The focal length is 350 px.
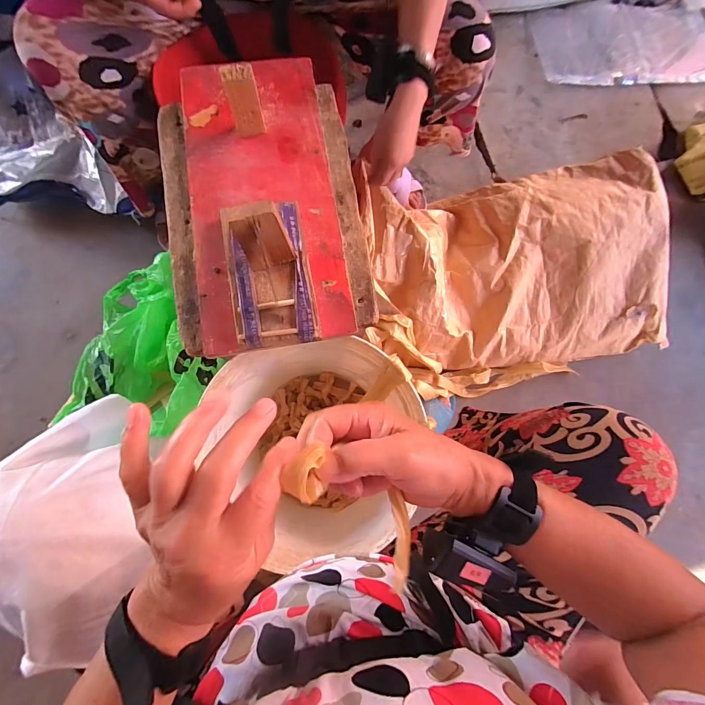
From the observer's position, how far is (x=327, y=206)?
0.419 metres

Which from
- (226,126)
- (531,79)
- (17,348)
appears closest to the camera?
(226,126)

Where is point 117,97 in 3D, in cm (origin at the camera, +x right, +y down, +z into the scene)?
(-35.4, -38.6, 53.0)

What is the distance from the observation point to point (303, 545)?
0.474m

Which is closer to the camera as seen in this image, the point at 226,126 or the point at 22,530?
the point at 22,530

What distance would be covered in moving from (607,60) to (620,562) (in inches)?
49.44

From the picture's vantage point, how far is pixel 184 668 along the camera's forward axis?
228mm

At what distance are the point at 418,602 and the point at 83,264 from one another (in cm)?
98.0

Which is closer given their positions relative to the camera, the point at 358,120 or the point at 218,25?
the point at 218,25

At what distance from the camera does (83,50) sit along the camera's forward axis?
0.463 meters

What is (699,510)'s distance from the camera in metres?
0.792

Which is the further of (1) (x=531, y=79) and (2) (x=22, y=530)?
(1) (x=531, y=79)

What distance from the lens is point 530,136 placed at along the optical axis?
0.935m

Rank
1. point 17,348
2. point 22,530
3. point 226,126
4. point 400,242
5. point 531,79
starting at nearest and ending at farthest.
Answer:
point 22,530
point 226,126
point 400,242
point 17,348
point 531,79

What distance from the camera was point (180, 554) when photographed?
0.193m

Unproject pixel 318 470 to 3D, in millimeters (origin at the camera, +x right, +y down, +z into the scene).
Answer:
(-22, 78, 231)

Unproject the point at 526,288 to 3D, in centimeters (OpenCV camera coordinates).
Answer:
(37.1, -13.7, 75.0)

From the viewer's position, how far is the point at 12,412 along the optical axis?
2.606 feet

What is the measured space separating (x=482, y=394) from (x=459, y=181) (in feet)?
1.852

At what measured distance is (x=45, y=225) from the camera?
0.815 meters

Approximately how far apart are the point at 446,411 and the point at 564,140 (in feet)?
2.621

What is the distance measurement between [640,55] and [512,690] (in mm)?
1331

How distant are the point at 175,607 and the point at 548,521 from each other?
0.257 metres
